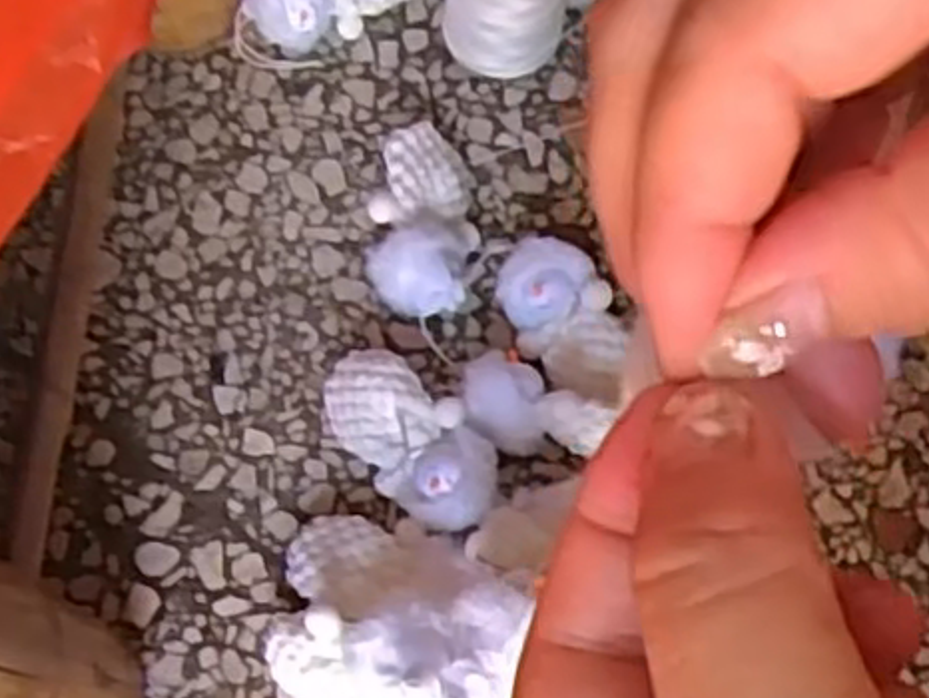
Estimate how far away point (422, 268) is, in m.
0.542
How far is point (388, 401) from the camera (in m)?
0.525
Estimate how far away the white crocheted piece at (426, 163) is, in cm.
57.1
